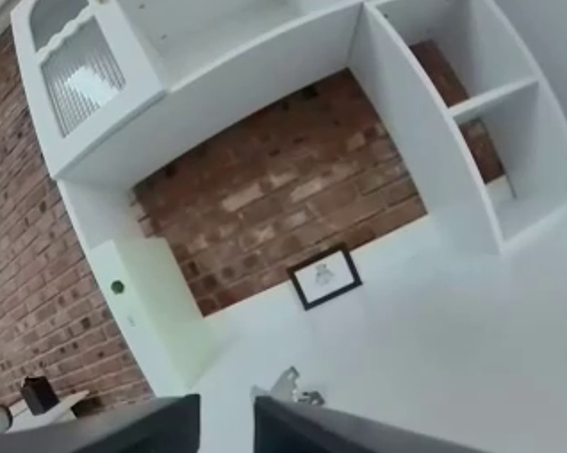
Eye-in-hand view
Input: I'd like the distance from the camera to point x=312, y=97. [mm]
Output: 753 mm
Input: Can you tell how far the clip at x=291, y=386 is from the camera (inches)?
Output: 10.0 in
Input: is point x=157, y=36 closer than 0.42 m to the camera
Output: no
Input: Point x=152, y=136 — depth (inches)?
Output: 20.8 in
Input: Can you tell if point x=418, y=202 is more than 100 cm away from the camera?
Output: no
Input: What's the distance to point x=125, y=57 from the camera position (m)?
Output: 0.428 m
